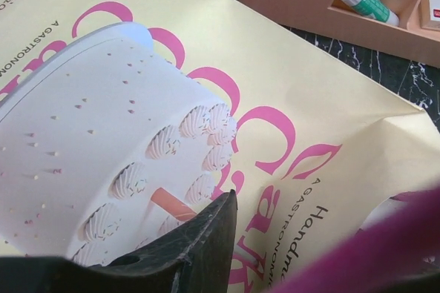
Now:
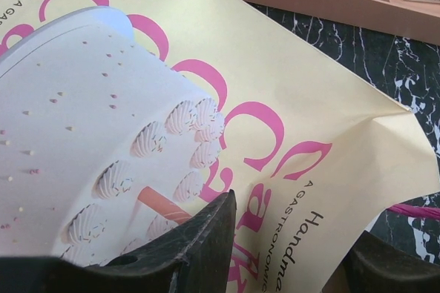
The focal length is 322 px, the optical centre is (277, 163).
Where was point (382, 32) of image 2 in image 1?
[398, 56]
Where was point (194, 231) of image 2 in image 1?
on the gripper
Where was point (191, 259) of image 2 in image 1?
on the gripper
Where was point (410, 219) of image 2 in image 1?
hidden
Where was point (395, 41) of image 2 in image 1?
[411, 66]
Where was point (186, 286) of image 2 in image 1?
on the gripper
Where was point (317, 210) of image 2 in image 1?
moved
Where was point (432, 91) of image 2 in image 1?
out of view
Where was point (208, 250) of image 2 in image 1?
on the gripper
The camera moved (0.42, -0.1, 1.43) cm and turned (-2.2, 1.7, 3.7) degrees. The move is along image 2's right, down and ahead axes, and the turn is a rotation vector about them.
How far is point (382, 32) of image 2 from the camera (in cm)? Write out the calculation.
In image 1: (398, 56)
Lens distortion: small
With the camera's turn undone = (398, 56) rotated by (2.2, -1.7, -3.7) degrees = (381, 36)
Shift in y = 36 - 32 = 4 px, too small to triangulate
Depth: about 33.1 cm
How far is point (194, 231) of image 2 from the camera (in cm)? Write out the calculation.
In image 1: it moves with the camera, so can't triangulate
Depth: about 9.9 cm
